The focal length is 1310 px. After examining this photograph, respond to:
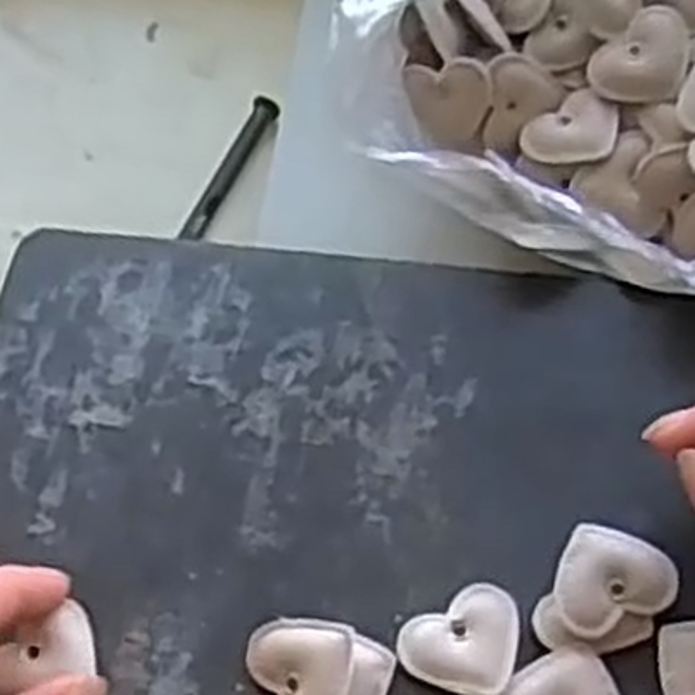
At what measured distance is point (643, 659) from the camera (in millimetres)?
354

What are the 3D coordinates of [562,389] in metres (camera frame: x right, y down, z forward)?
(0.066, 0.013, 0.402)

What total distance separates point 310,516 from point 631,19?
19.3 cm

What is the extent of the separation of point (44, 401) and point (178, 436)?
1.74 inches

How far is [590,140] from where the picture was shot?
0.423 metres

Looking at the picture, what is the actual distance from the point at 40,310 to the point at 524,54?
181 millimetres

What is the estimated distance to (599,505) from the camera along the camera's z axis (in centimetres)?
37.7

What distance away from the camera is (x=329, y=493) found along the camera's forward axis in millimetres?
386

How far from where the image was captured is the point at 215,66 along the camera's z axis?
50.5cm

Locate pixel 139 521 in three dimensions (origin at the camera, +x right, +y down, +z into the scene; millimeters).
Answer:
(-61, 51, 386)

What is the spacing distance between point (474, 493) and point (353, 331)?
0.067 meters

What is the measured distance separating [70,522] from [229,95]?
18.6cm

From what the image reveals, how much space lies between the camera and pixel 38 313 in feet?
1.385

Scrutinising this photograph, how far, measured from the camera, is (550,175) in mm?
430

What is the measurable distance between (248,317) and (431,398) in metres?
0.065

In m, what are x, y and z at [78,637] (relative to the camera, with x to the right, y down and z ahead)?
(-0.075, 0.081, 0.365)

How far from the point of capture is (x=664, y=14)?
42.1 centimetres

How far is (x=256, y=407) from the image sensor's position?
402 millimetres
